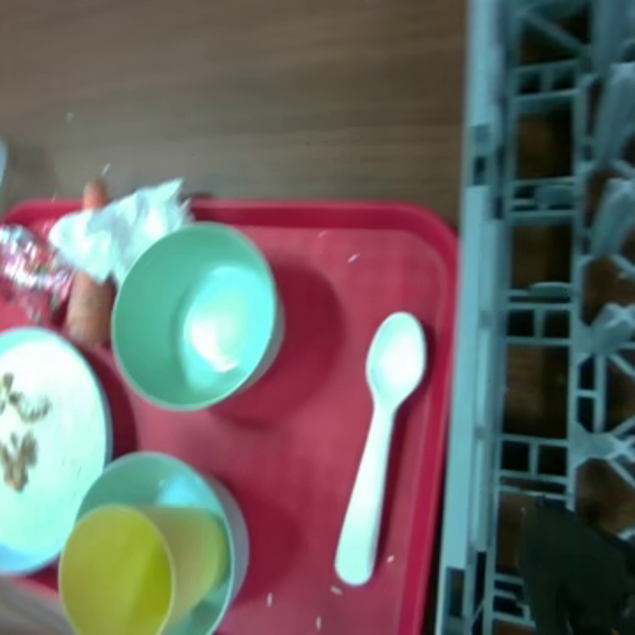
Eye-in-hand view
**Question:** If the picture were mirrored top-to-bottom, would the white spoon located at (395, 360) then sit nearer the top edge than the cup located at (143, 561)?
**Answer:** No

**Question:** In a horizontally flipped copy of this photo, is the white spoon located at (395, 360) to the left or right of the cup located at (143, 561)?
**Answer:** Left

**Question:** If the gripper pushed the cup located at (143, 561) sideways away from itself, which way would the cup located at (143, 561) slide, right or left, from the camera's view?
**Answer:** Left

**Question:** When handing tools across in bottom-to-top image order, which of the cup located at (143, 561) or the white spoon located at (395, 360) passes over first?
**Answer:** The cup

